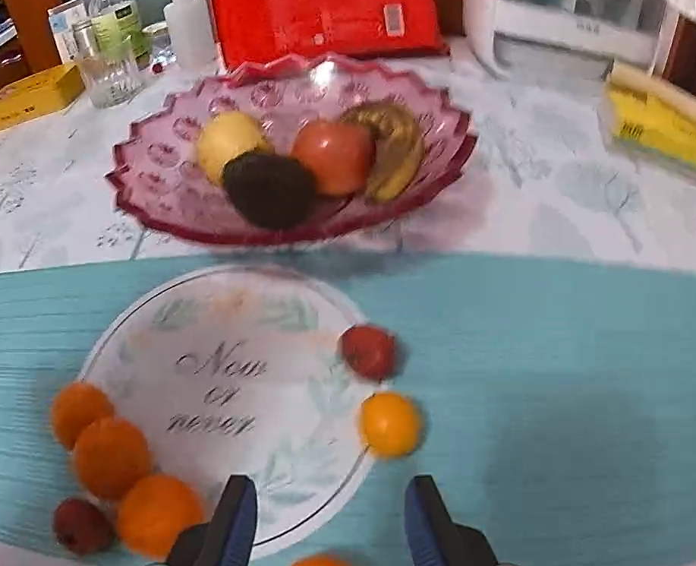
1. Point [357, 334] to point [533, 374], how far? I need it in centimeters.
The distance separating point [357, 334] and point [533, 374] is roughly 11.2 cm.
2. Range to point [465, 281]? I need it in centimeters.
The camera sees point [465, 281] at a depth of 31.4 cm.
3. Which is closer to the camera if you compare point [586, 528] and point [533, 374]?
Comparing point [586, 528] and point [533, 374], the smaller distance from the camera belongs to point [586, 528].
